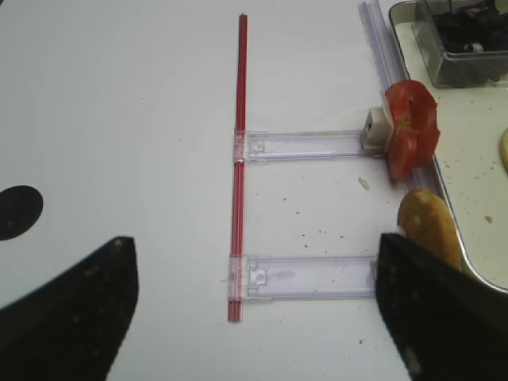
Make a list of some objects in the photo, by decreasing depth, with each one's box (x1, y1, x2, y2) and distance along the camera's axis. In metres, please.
- clear plastic rail: [235, 129, 384, 163]; 0.411 m
- white tray: [390, 2, 508, 292]; 0.407 m
- clear plastic container: [414, 0, 508, 87]; 0.402 m
- black round disc: [0, 186, 44, 241]; 0.388 m
- red tomato slice: [388, 129, 418, 179]; 0.340 m
- clear plastic rail: [229, 256, 375, 302]; 0.334 m
- red rod: [228, 14, 248, 322]; 0.319 m
- brown potato: [398, 189, 462, 270]; 0.264 m

